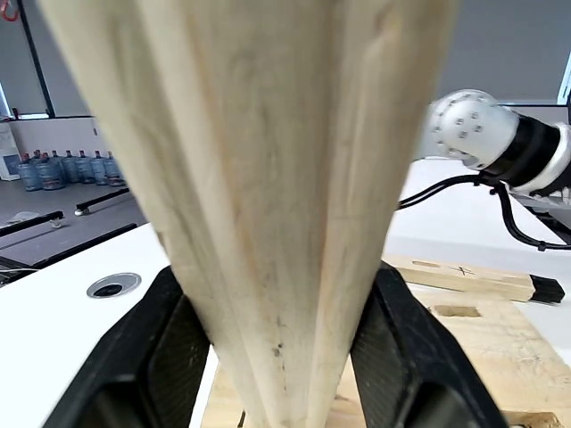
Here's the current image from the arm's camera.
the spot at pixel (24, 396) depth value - 8 in
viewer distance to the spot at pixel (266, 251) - 2 in
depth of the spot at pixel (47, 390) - 8 in
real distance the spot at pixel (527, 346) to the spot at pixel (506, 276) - 4 in
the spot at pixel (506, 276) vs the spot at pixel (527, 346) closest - the spot at pixel (527, 346)
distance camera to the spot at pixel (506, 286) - 11 in
